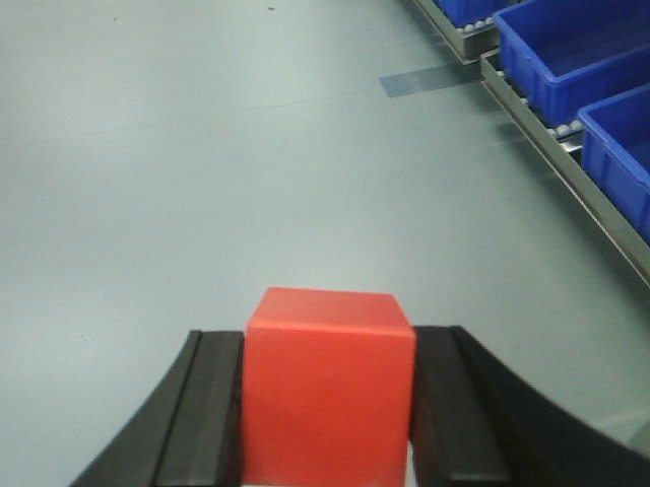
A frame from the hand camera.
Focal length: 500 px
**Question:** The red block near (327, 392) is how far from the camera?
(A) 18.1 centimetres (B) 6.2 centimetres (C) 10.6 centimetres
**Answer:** C

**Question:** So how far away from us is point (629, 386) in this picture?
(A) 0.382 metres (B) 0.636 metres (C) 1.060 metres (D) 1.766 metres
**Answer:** C

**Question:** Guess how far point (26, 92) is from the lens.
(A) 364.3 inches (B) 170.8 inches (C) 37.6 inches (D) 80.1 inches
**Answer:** D

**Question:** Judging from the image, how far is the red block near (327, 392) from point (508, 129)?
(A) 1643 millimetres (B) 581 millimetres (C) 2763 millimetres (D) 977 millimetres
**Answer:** A

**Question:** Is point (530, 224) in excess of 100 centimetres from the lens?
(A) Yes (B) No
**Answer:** A

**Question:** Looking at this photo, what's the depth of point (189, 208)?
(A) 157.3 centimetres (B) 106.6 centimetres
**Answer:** A

